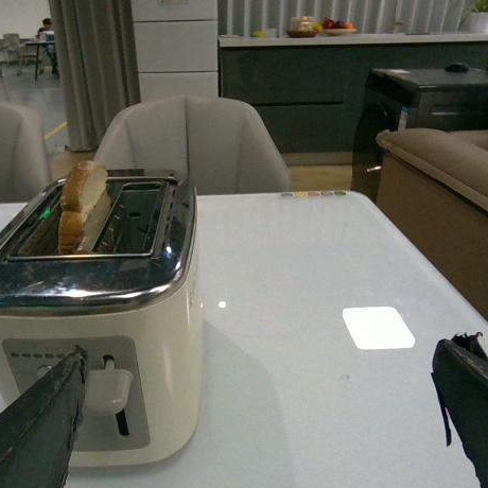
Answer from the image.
| gripper tip distance to the bread | 0.262 metres |
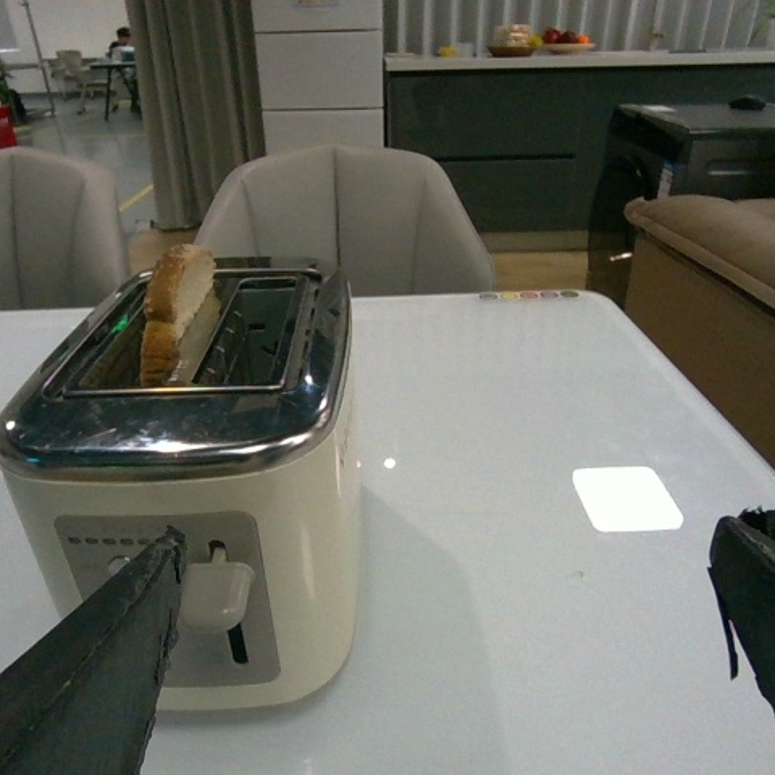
| gripper tip distance to the bread | 0.258 metres |
